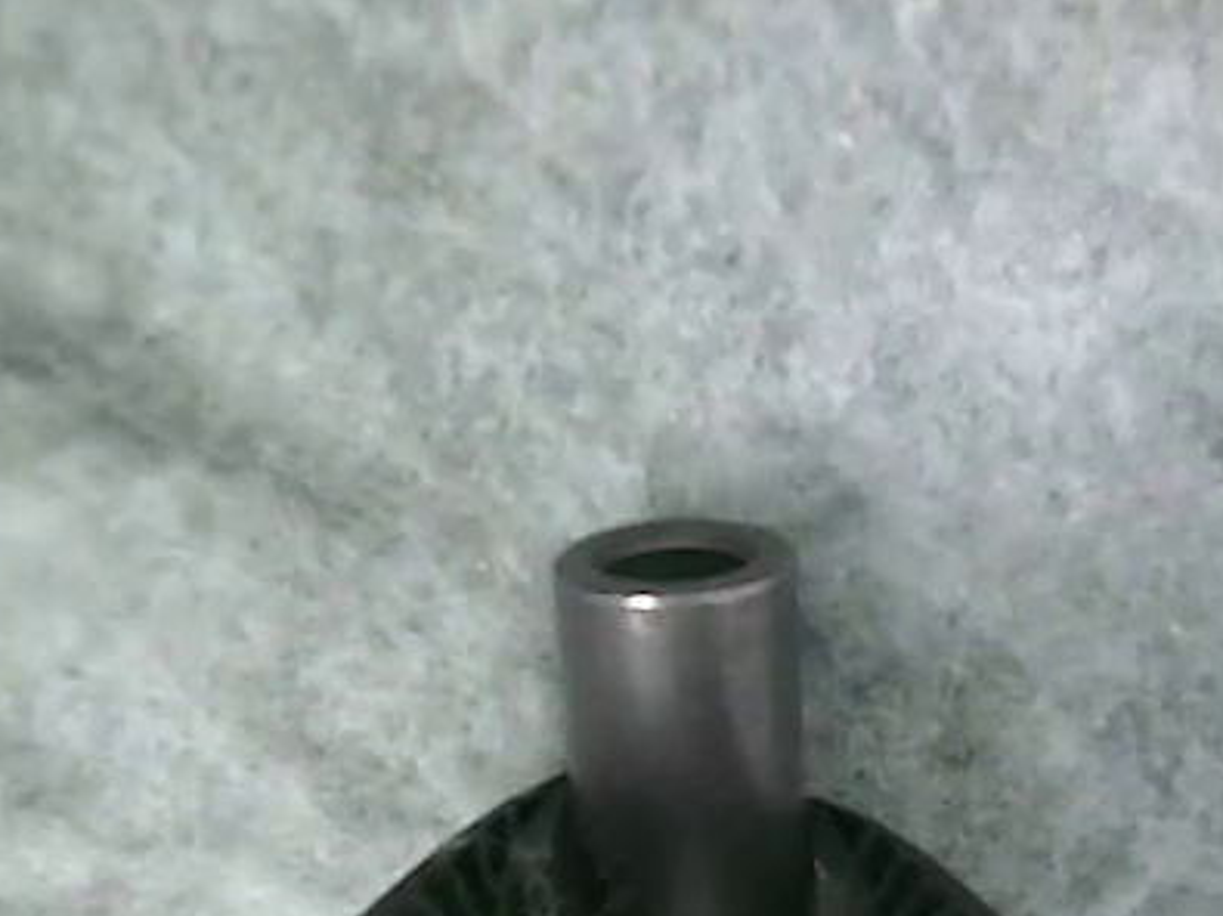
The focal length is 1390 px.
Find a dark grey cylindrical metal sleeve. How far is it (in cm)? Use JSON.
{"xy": [676, 704], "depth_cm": 10.2}
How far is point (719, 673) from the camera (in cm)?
10.2
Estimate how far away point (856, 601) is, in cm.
11.9
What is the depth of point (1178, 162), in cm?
11.2
